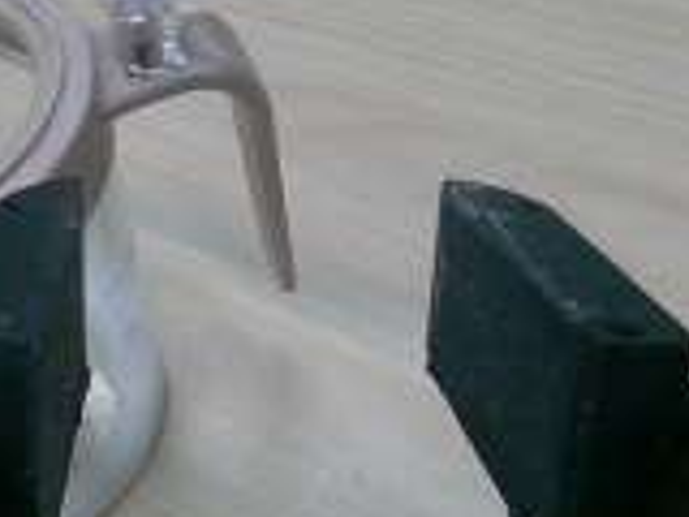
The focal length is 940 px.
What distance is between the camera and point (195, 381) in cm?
21.3

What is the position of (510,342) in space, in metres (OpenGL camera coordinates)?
(0.015, -0.008, -0.091)

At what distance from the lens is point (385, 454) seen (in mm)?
203

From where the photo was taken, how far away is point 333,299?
0.750 feet

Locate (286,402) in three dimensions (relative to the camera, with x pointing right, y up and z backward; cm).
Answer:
(-1.4, -3.2, -21.0)

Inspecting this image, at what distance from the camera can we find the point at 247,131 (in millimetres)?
166

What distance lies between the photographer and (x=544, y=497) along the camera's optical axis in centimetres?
8.6

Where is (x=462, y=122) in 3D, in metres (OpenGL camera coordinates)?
(0.032, 0.038, -0.269)

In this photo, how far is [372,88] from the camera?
0.28 m

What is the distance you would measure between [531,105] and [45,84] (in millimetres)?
168

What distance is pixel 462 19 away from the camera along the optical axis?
0.30m

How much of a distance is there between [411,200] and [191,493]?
0.317ft

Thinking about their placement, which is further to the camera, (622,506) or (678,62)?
(678,62)

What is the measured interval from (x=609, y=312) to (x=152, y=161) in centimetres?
19.4

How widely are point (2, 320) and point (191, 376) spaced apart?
0.15 m

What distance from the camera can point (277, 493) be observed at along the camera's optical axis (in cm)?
19.7

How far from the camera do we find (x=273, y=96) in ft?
0.91

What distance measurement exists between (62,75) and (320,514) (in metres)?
0.10

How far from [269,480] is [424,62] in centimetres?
14.2
